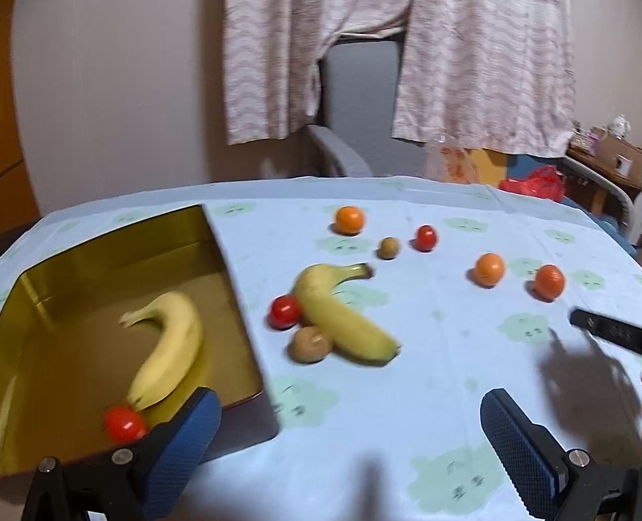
Judging by eye, the spot at (193, 99) is 109.6cm from the camera.
The spot at (485, 181) sits 114.3cm from the camera.
From where the picture was taken, the spot at (89, 295) is about 29.9cm away.
Relative to the camera, the spot at (263, 229) sits at a depth of 40.8cm.
The estimated depth of the spot at (241, 150) from the camera is 126.6cm.
